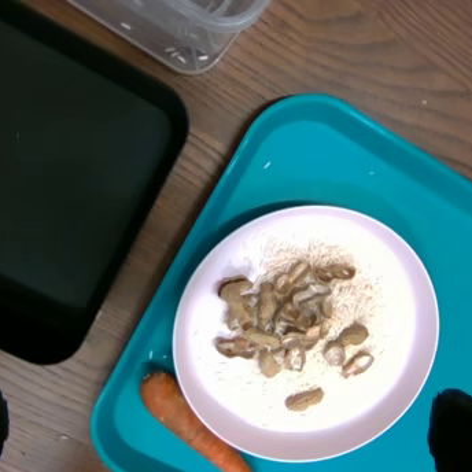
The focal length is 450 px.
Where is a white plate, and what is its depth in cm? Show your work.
Position in the image: (310, 443)
Edges: (210, 429), (401, 238)
Size in pixels = √((401 - 210)² + (429 - 238)²) = 270 px
Real size ≈ 18.5 cm
Distance = focal length × real size / size in pixels = 450 × 18.5 / 270 = 30.8 cm
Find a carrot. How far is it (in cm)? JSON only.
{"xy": [168, 406], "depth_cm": 29.6}
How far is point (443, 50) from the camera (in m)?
0.301
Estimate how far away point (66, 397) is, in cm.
32.1
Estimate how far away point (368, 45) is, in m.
0.296
